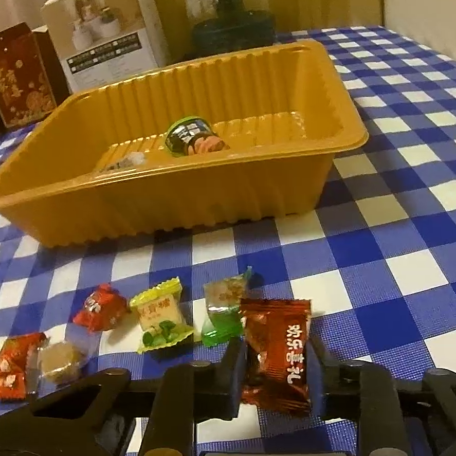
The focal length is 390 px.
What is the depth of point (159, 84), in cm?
34.2
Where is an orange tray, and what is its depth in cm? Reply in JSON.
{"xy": [283, 111], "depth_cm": 35.6}
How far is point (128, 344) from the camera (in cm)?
19.1
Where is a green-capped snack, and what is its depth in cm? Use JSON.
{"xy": [188, 136], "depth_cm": 31.4}
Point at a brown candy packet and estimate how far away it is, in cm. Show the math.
Pixel: (277, 326)
Edge pixels: (275, 299), (275, 410)
Apparent span = 410 - 299 = 111 px
True span ≈ 4.5 cm
Distance from the camera = focal length · true span / apparent span = 390 · 4.5 / 111 = 15.8 cm
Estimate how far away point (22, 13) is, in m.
1.008
